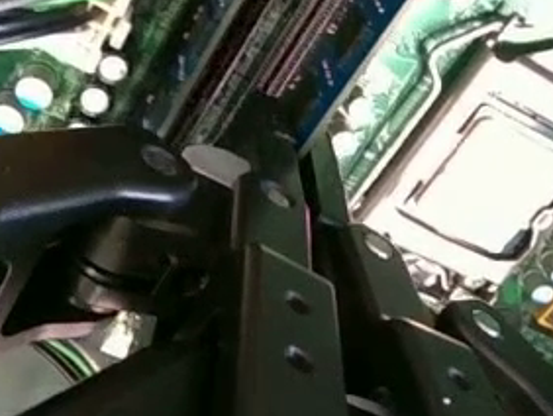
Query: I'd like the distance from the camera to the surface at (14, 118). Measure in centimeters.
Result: ~17.0 cm.
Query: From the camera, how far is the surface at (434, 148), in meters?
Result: ~0.186 m.
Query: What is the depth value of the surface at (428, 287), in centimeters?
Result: ~21.0 cm.
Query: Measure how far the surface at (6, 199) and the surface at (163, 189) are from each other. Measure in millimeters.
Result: ~26 mm.
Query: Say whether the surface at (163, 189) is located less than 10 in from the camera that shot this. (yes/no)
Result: Yes.
